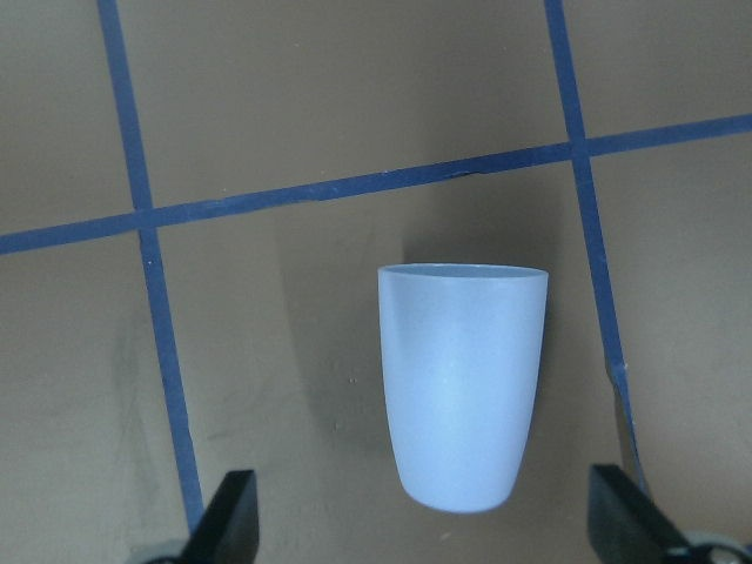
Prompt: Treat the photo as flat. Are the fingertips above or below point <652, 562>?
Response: above

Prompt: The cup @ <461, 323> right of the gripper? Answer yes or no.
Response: yes

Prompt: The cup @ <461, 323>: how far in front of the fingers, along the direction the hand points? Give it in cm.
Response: 6.8

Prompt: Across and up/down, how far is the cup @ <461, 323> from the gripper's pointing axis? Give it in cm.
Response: right by 2.1; up by 3.5

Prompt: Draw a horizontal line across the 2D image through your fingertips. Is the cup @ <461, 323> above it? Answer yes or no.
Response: yes

